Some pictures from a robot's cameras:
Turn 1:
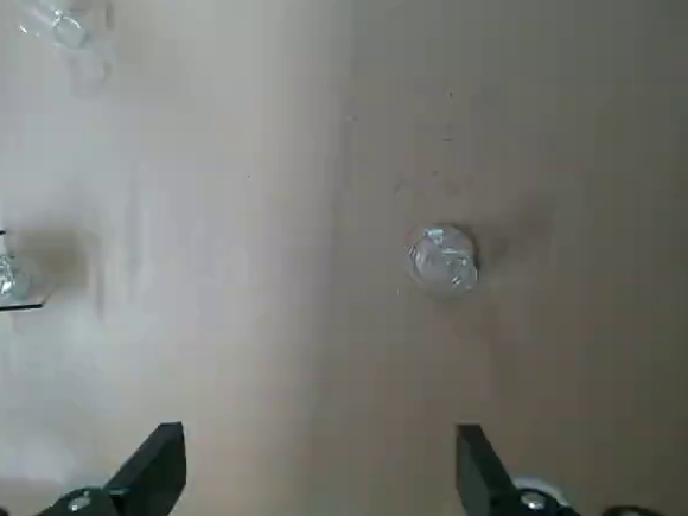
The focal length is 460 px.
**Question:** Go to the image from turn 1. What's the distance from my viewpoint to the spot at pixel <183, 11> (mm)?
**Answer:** In camera coordinates, the spot at pixel <183, 11> has a depth of 583 mm.

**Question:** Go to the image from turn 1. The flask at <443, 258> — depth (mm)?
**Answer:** The z-distance from the camera to the flask at <443, 258> is 598 mm.

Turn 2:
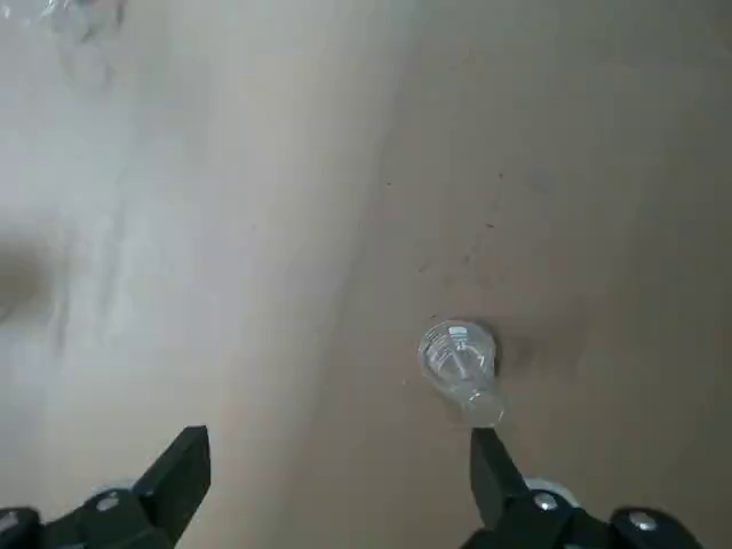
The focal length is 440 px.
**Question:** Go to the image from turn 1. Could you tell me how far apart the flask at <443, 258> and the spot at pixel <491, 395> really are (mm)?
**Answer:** Between the flask at <443, 258> and the spot at pixel <491, 395>, the distance is 200 mm.

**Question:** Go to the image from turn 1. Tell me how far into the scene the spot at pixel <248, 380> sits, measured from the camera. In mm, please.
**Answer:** The z-distance from the camera to the spot at pixel <248, 380> is 632 mm.

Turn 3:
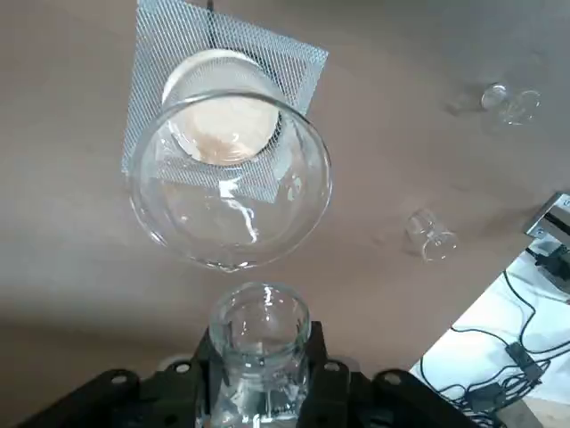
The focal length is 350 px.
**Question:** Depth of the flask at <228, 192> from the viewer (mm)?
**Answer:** The z-distance from the camera to the flask at <228, 192> is 293 mm.

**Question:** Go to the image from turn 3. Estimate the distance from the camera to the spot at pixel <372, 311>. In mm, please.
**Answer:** Seen from the camera, the spot at pixel <372, 311> lies at a depth of 614 mm.

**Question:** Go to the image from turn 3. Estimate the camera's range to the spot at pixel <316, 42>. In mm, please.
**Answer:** The spot at pixel <316, 42> lies at roughly 356 mm from the camera.

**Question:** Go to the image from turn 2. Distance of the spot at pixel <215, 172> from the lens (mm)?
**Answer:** From where the picture was taken, the spot at pixel <215, 172> is about 489 mm away.

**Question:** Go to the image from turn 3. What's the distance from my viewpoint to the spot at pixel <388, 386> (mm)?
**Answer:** The distance between the lens and the spot at pixel <388, 386> is 97 mm.

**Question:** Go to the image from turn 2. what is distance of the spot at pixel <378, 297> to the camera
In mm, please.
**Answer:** The depth of the spot at pixel <378, 297> is 502 mm.

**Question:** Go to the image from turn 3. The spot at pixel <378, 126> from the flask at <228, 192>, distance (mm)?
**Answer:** The flask at <228, 192> lies at a distance from the spot at pixel <378, 126> of about 225 mm.

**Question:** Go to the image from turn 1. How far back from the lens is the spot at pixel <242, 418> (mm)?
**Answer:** The spot at pixel <242, 418> is at a depth of 639 mm.

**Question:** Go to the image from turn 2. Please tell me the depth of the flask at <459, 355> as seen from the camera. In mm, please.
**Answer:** The camera sees the flask at <459, 355> at a depth of 507 mm.

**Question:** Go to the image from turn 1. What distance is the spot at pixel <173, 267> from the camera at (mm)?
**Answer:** Seen from the camera, the spot at pixel <173, 267> lies at a depth of 620 mm.

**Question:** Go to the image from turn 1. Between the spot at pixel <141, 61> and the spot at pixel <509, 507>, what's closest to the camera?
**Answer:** Between the spot at pixel <141, 61> and the spot at pixel <509, 507>, the lens is nearest to the spot at pixel <509, 507>.

